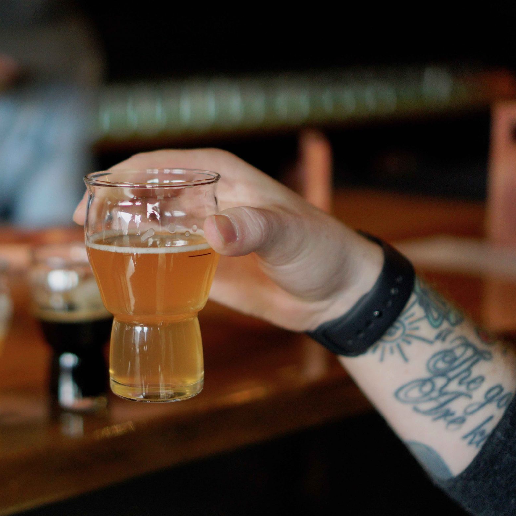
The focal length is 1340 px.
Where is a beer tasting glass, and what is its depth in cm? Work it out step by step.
Location: (153, 275)
Edges: (148, 170), (158, 401)
Size in pixels = sqrt((158 - 148)**2 + (401 - 170)**2) = 231 px
True size ~ 10.4 cm
Distance from the camera = focal length * true size / size in pixels = 1340 * 10.4 / 231 = 60.3 cm
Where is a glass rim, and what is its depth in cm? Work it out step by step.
Location: (153, 185)
Edges: (84, 180), (220, 176)
Size in pixels = sqrt((220 - 84)**2 + (180 - 176)**2) = 136 px
True size ~ 6.2 cm
Distance from the camera = focal length * true size / size in pixels = 1340 * 6.2 / 136 = 61.1 cm
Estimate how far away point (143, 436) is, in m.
0.781
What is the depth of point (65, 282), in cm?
80.7
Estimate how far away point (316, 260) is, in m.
0.675
